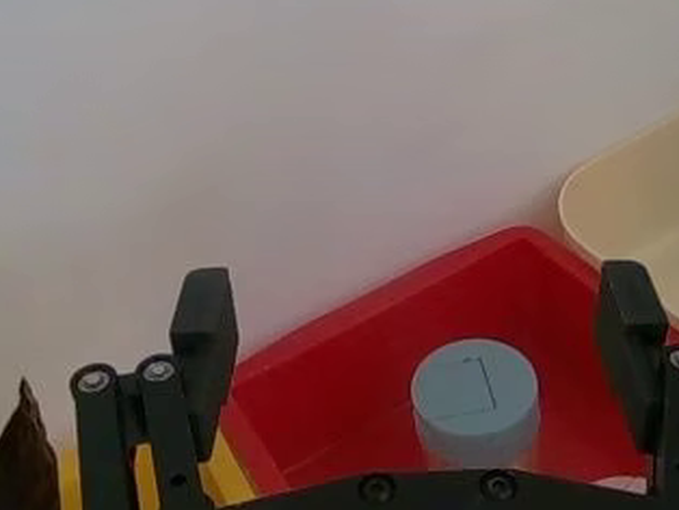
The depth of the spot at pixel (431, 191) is 41.2 cm.
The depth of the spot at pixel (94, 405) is 14.5 cm.
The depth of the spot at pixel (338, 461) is 42.5 cm.
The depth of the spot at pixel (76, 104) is 31.8 cm.
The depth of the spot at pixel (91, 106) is 32.1 cm.
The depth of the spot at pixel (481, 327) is 43.7 cm.
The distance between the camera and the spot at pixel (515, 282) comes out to 42.7 cm.
